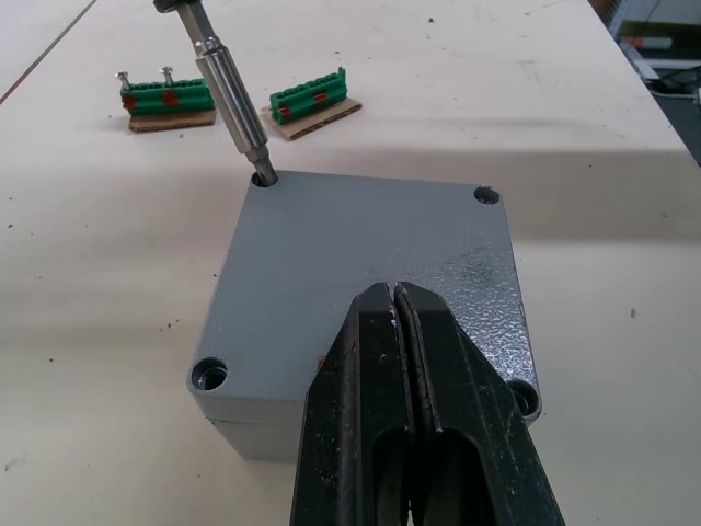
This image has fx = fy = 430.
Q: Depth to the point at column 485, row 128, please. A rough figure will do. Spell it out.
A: twenty-five centimetres
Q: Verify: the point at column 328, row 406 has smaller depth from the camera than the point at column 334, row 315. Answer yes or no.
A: yes
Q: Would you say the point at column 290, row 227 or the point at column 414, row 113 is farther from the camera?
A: the point at column 414, row 113
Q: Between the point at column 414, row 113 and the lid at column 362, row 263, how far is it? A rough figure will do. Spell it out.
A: seventeen centimetres
